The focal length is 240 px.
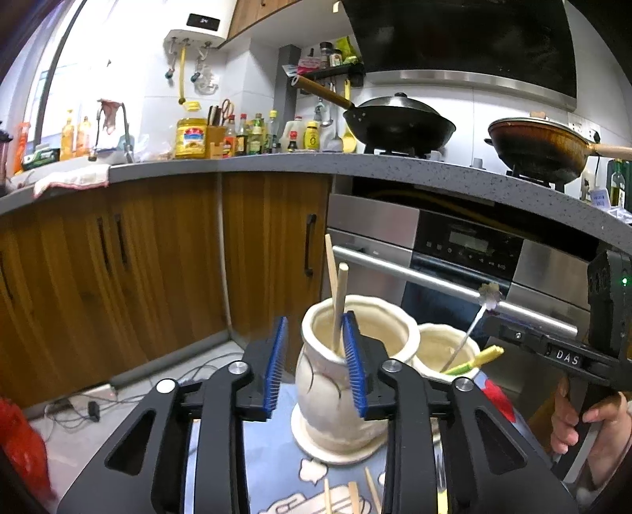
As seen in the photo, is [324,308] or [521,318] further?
[521,318]

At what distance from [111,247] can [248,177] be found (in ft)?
1.57

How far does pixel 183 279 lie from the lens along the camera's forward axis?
2.540ft

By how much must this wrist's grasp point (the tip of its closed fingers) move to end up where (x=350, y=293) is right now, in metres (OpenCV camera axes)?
(0.076, 0.036, 0.403)

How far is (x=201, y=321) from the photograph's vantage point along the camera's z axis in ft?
2.89

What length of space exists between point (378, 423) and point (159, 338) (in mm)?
877

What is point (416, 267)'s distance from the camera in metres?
0.42

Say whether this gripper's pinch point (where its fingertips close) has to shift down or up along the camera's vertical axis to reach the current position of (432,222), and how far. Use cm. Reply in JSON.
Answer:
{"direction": "up", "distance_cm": 10.1}

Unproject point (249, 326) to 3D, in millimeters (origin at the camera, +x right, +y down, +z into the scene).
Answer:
(-252, 246, 877)

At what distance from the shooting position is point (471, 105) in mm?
645

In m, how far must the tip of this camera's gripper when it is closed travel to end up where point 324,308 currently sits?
0.06

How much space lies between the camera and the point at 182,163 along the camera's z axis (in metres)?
0.63

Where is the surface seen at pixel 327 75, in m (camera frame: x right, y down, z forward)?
(0.054, -0.893, 0.921)

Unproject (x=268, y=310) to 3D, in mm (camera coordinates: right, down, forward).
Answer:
(-155, 156, 761)

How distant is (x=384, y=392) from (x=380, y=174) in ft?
1.27

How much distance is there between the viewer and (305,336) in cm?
15.2

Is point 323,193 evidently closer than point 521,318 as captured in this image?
No

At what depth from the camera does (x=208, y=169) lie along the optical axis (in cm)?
70.7

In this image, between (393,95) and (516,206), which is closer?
(516,206)

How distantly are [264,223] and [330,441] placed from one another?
58.4 cm

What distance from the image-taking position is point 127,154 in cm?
74.8

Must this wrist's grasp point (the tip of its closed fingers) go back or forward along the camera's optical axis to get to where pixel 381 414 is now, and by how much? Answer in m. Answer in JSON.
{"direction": "back", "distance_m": 0.067}

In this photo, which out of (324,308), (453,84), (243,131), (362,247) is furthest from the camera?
(243,131)

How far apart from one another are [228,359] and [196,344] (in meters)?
0.15

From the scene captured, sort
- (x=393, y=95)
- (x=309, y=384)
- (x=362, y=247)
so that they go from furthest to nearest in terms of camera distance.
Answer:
(x=393, y=95) → (x=362, y=247) → (x=309, y=384)

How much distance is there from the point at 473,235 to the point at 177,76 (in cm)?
147.0

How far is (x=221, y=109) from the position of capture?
3.285 feet
